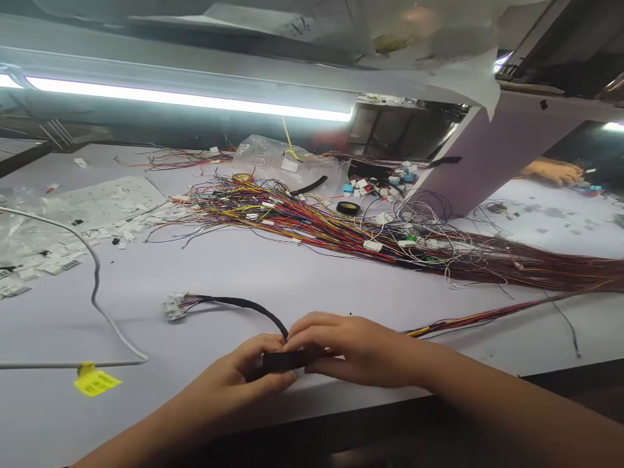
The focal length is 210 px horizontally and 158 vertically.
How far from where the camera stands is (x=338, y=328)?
0.208 m

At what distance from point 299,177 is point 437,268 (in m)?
0.485

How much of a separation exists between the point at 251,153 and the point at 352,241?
47.2cm

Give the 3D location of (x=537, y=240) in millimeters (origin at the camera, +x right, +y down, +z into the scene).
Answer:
(638, 22, 557)

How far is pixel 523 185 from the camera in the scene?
0.836m

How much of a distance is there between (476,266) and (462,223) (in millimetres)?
211

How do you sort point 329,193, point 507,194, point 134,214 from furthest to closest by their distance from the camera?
point 507,194 → point 329,193 → point 134,214

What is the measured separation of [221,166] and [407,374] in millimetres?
758

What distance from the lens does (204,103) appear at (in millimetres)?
222

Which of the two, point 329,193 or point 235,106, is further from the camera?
point 329,193

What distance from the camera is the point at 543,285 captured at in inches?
16.89

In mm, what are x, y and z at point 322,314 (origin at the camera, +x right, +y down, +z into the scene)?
(12, 117, 226)

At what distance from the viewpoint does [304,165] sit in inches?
25.58

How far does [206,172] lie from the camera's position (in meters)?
0.627

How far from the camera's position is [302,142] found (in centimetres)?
171.6

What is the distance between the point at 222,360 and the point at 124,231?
1.291 ft

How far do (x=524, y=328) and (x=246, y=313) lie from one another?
0.479 meters

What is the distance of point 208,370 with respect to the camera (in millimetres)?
209

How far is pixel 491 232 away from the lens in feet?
1.836

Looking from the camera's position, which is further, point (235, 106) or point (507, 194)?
point (507, 194)

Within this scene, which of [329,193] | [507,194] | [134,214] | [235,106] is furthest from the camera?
[507,194]

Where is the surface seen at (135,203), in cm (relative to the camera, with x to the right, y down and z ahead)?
(-40.4, -9.4, 48.5)
